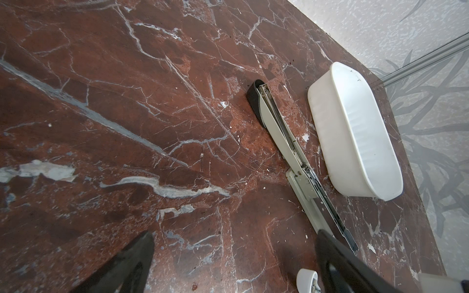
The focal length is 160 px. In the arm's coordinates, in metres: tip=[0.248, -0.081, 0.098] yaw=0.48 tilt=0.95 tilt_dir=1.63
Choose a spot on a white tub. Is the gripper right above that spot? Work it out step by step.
White tub: at (352, 133)
Spot straight below the gripper: (187, 229)
Gap right in the image ≈ 0.233 m
Gap up in the image ≈ 0.125 m
Image right, in the arm's axes = (cos(yaw), sin(yaw)) = (cos(0.48), sin(0.48)) = (0.887, 0.462)
Image up, in the arm's axes = (-sin(yaw), cos(yaw)) = (-0.462, 0.887)
Move = gap right * image right + gap up * image up = 0.233 * (0.887, 0.462) + 0.125 * (-0.462, 0.887) = (0.149, 0.219) m
Goal = tip + move = (0.248, -0.081) + (0.149, 0.219) = (0.397, 0.138) m
Length of the move = sqrt(0.149^2 + 0.219^2) = 0.265 m
Lined up (within 0.02 m)? 0.265 >= 0.02, so no
